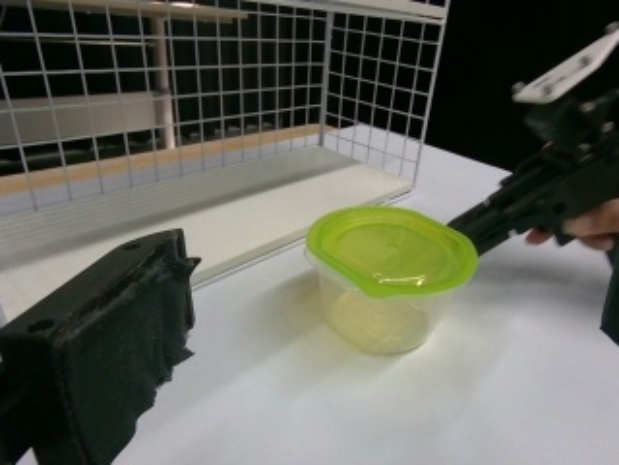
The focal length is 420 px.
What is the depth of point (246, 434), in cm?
20.7
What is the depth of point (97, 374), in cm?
6.0
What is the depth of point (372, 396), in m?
0.237
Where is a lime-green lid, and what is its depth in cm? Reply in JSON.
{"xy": [389, 258], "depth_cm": 28.9}
